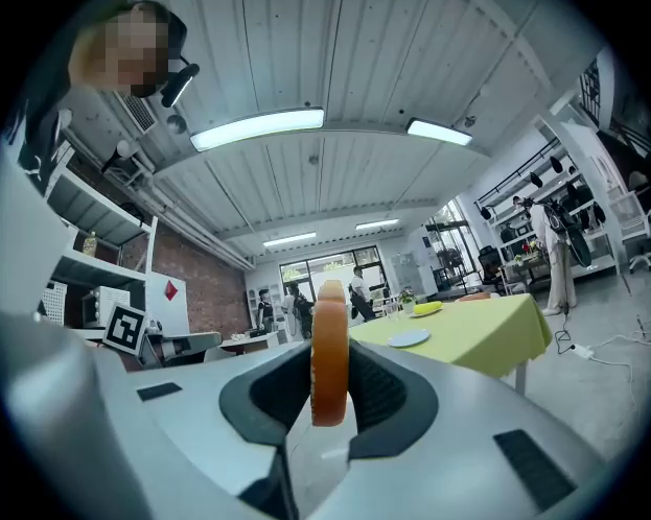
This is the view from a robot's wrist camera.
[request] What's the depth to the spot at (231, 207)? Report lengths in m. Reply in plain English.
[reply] The depth at the spot at (231, 207) is 2.54 m.
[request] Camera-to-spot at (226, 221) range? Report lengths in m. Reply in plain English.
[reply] The camera sees the spot at (226, 221) at a depth of 2.88 m.
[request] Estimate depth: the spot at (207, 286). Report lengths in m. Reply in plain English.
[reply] The image puts the spot at (207, 286) at a depth of 2.73 m.
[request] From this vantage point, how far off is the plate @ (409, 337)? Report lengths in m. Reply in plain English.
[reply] The camera sees the plate @ (409, 337) at a depth of 0.49 m.
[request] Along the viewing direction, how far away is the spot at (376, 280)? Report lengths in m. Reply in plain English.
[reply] Judging by eye, the spot at (376, 280) is 4.82 m from the camera.
